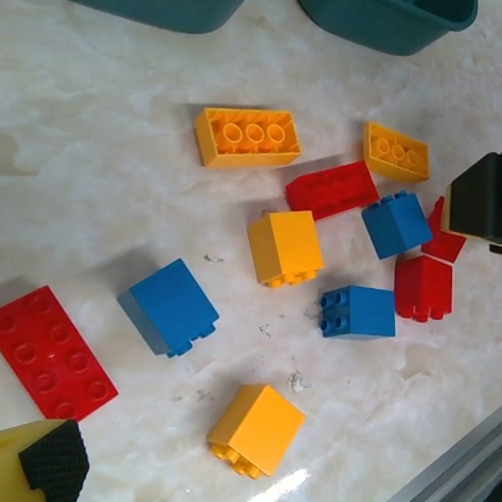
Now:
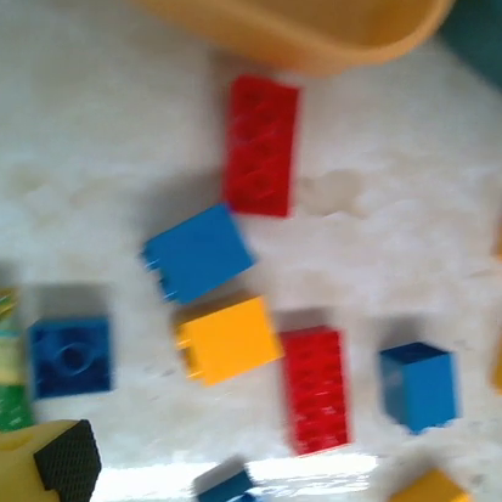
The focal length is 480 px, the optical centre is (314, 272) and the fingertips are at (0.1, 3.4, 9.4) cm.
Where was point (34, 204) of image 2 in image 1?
out of view
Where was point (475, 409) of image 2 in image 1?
[257, 312]
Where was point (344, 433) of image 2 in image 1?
[102, 386]
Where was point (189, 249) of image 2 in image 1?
out of view
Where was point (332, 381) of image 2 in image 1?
[55, 340]
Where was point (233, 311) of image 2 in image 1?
out of view
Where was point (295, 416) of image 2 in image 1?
[32, 391]
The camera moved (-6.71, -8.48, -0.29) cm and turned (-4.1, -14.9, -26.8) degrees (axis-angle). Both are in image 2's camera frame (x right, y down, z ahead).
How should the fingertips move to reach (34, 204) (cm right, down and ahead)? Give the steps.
In image 1: out of view, so can't triangulate
Depth ≈ 21.4 cm
Right of the camera = (x - centre x) × depth / focal length = (34 - 314) × 21.4 / 480 = -12.5 cm
Down from the camera = (y - centre y) × depth / focal length = (204 - 272) × 21.4 / 480 = -3.0 cm
From the fingertips = (right, down, depth) - fingertips = (-12.5, -3.0, 21.4) - (0.1, 3.4, 9.4) = (-12.6, -6.4, 12.0) cm
Between the fingers? no
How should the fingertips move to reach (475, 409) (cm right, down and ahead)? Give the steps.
In image 1: (257, 312)
Lens distortion: small
With the camera's turn undone = (257, 312) rotated by (4.1, 14.9, 26.8) degrees = (374, 278)
Shift in y = 278 - 409 = -131 px
Pixels from centre = 278 - 272 = 6 px
Depth = (focal length × move down - pixels from centre × move ahead) / shift = (480 × (-8.48) - 6 × (-0.29)) / (-131) = (-4070.4 - (-1.74)) / (-131) = -4068.66 / (-131) = 31.1 cm
Right of the camera ≈ 10.6 cm
Down from the camera ≈ 8.9 cm
From the fingertips = (right, down, depth) - fingertips = (10.6, 8.9, 31.1) - (0.1, 3.4, 9.4) = (10.5, 5.5, 21.7) cm
Between the fingers? no
